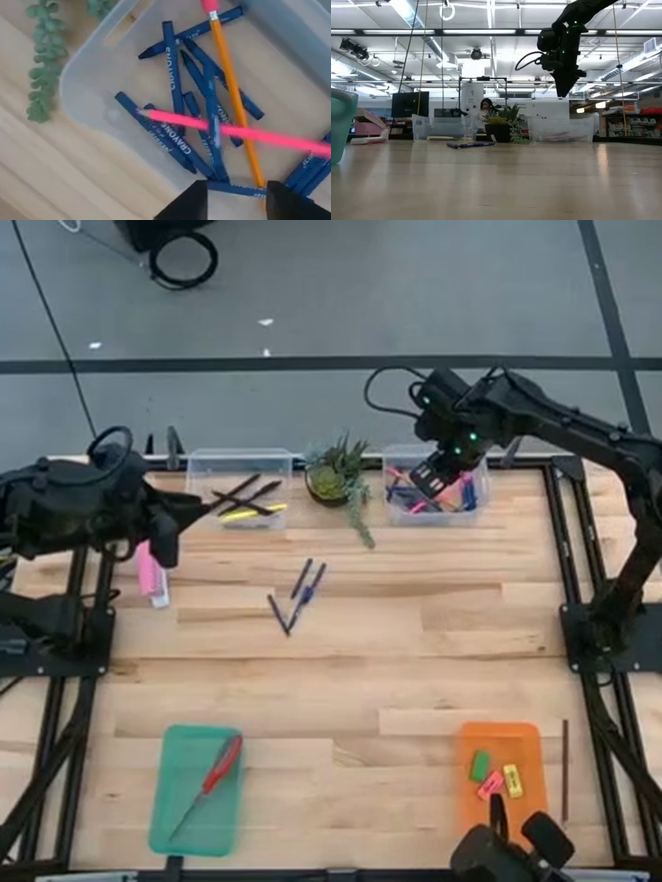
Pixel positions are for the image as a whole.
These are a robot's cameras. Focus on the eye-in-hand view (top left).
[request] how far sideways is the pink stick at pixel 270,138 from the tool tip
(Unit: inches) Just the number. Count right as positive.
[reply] 1.4
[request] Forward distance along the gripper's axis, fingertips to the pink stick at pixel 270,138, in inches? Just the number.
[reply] 5.3
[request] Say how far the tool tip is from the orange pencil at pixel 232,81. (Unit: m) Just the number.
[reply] 0.136
